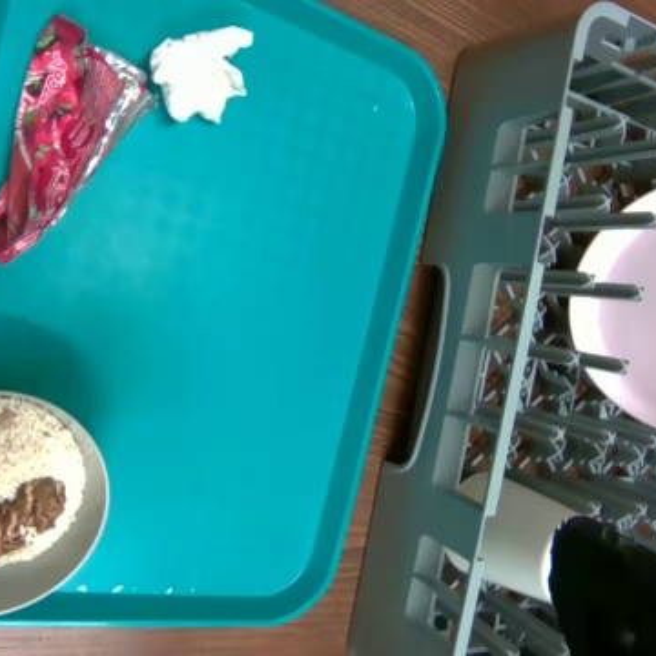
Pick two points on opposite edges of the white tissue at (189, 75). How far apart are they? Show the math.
True size: about 5.0 cm
Edges: (152, 75), (241, 75)
Apparent size = 241 - 152 = 89 px
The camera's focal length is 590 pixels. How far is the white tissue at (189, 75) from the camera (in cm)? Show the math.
Distance = focal length * true size / apparent size = 590 * 5.0 / 89 = 33.1 cm
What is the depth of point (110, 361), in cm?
36.1
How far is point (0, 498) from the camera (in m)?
0.32
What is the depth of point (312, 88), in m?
0.40
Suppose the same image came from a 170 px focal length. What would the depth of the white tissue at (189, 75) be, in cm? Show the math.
Distance = focal length * true size / apparent size = 170 * 5.0 / 89 = 9.6 cm
